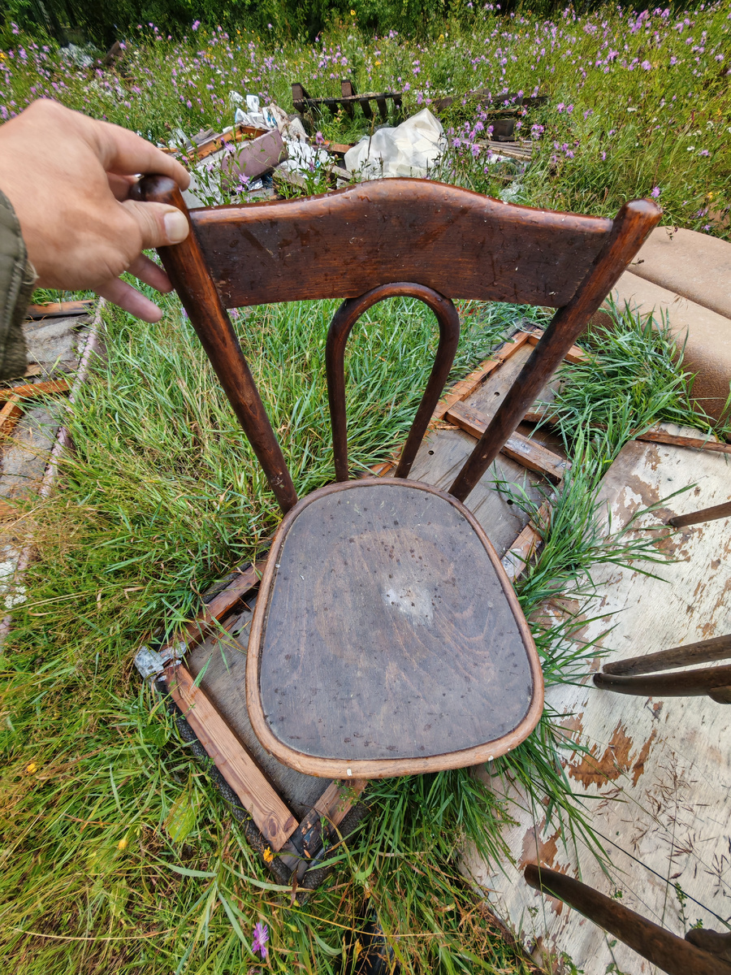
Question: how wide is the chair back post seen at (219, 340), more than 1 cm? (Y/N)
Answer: Y.

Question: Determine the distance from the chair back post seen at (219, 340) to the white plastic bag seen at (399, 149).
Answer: 1.598 m.

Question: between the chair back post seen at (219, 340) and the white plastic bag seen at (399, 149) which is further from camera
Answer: The white plastic bag.

